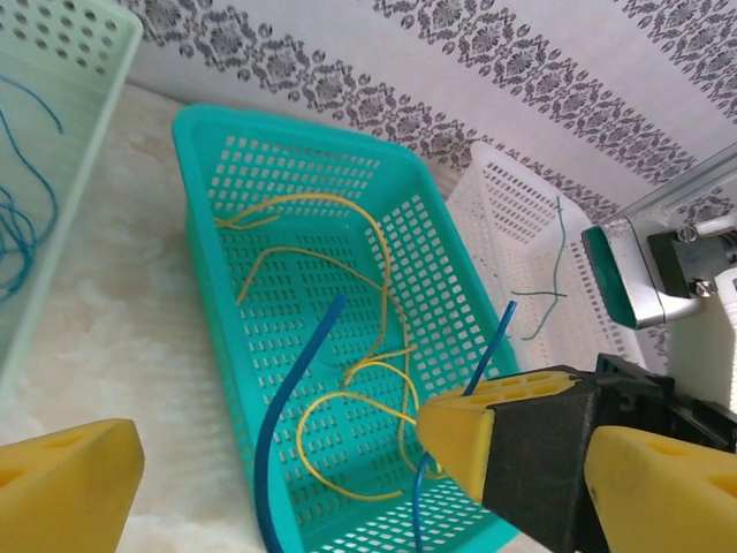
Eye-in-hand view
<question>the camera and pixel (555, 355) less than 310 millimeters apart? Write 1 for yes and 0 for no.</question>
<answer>0</answer>
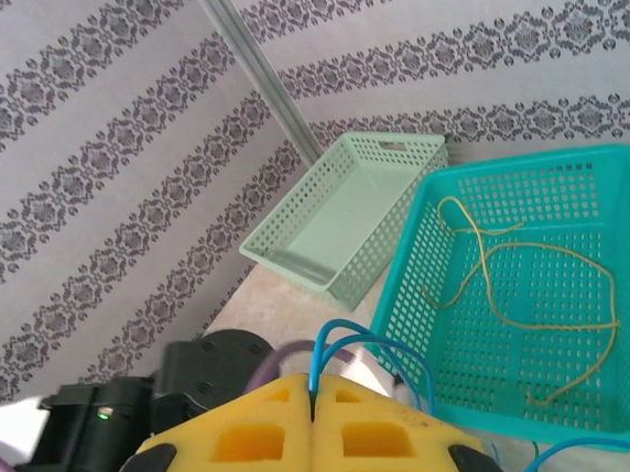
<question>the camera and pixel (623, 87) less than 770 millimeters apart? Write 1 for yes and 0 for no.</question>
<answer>1</answer>
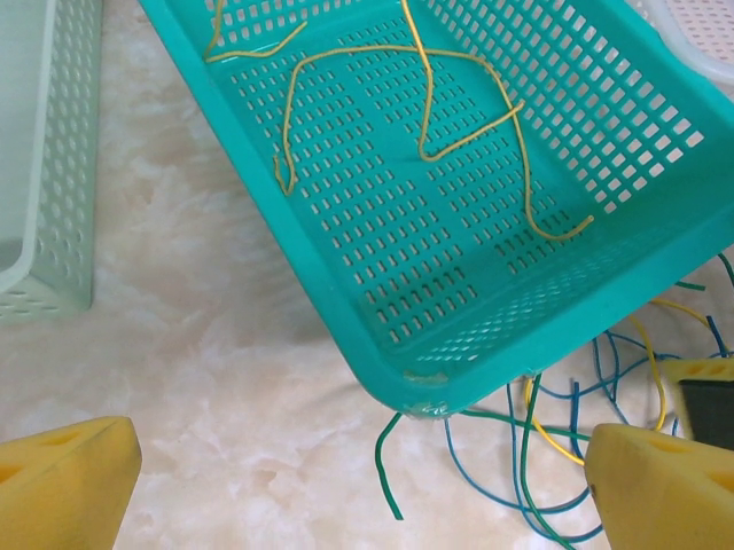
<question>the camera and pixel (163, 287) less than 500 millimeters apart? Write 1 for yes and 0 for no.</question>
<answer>1</answer>
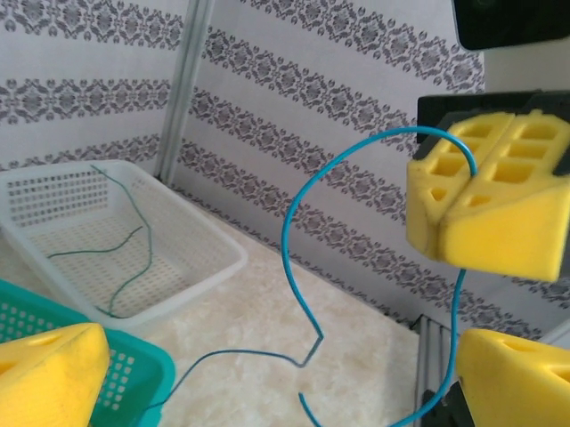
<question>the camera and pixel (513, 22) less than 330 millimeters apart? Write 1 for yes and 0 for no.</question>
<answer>1</answer>
